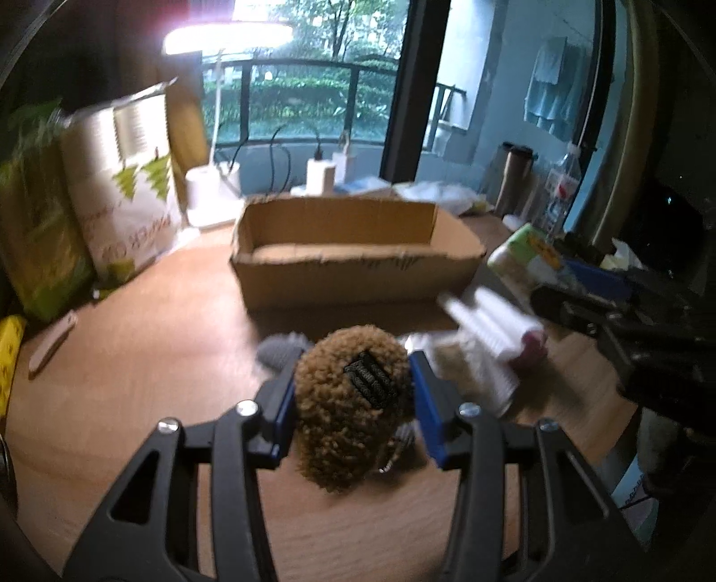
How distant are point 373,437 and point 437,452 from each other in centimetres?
2.6

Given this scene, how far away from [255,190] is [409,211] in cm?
36.3

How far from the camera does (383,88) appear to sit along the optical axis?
520 mm

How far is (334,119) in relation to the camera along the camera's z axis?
545 mm

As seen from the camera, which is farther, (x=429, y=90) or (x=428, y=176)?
(x=428, y=176)

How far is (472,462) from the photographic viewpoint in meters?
0.056

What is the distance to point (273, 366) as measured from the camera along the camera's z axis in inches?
6.46

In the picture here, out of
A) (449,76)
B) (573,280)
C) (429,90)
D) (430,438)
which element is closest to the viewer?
(430,438)

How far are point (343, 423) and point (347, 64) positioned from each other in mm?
660

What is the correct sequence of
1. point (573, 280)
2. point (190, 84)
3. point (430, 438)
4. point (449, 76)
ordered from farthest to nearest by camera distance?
point (449, 76) → point (190, 84) → point (573, 280) → point (430, 438)

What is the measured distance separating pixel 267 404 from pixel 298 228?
0.283 metres

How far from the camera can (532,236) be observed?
5.23 inches

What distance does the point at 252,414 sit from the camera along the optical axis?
0.072 m

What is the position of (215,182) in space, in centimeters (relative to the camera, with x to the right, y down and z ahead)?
(-21.5, -16.5, 36.2)

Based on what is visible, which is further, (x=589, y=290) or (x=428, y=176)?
(x=428, y=176)

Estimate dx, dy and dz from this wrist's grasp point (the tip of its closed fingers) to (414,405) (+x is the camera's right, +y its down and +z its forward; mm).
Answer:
(24, 12, -29)

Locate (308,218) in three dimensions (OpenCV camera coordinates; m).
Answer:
(-0.058, -0.088, 0.332)

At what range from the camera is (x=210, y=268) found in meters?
0.301

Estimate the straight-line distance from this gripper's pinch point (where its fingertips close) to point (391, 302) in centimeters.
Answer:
17.0

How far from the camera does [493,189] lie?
1.723 ft

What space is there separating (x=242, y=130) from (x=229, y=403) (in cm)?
55.3

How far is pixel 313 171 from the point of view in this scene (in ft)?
1.309

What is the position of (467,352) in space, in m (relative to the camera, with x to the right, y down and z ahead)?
(0.093, 0.053, 0.209)

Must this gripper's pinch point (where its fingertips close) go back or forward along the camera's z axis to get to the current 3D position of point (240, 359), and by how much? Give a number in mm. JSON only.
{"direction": "forward", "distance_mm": 88}

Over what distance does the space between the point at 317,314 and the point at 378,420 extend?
187 mm

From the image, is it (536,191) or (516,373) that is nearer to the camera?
(516,373)

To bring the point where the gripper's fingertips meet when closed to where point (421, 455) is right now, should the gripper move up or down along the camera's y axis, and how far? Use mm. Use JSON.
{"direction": "down", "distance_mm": 92}
